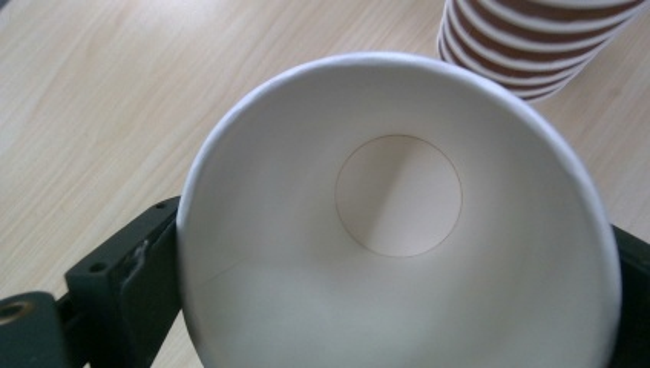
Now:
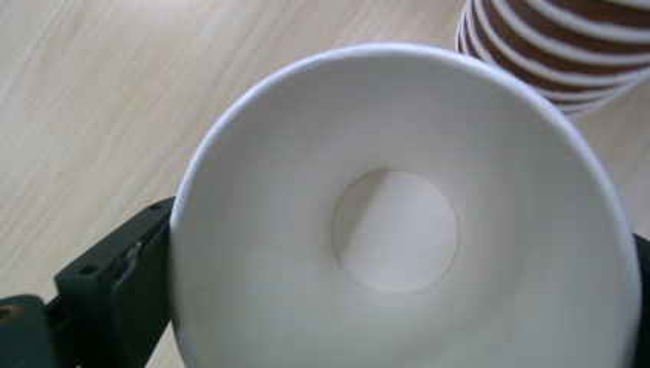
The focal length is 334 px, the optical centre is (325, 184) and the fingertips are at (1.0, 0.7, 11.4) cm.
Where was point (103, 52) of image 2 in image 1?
[142, 43]
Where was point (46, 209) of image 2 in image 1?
[84, 171]
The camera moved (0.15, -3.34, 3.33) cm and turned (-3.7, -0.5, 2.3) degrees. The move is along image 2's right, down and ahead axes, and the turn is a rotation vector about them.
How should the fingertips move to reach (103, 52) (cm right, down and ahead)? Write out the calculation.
Same point in image 1: (142, 43)
Lens distortion: small
Without the rotation = (142, 43) rotated by (3.7, 0.5, -2.3) degrees = (134, 25)
Shift in x = 134 - 103 = 31 px
Pixels from centre = 134 - 325 = -191 px
Depth = (focal length × move right - pixels from centre × move ahead) / shift = (334 × 0.15 - (-191) × 3.33) / 31 = (50.1 - (-636.03)) / 31 = 686.13 / 31 = 22.1 cm
Right of the camera ≈ -14.9 cm
Down from the camera ≈ -8.8 cm
Offset = (right, down, depth) - fingertips = (-14.9, -8.8, 22.1) - (1.0, 0.7, 11.4) = (-15.9, -9.5, 10.7) cm
Between the fingers? no
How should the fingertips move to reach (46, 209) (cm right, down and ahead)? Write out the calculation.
Same point in image 1: (84, 171)
Lens distortion: small
Without the rotation = (84, 171) rotated by (3.7, 0.5, -2.3) degrees = (87, 159)
Shift in y = 159 - 209 = -50 px
Pixels from centre = 159 - 184 = -25 px
Depth = (focal length × move down - pixels from centre × move ahead) / shift = (334 × (-3.34) - (-25) × 3.33) / (-50) = (-1115.56 - (-83.25)) / (-50) = -1032.31 / (-50) = 20.6 cm
Right of the camera ≈ -17.4 cm
Down from the camera ≈ 1.6 cm
Offset = (right, down, depth) - fingertips = (-17.4, 1.6, 20.6) - (1.0, 0.7, 11.4) = (-18.4, 0.9, 9.2) cm
Between the fingers? no
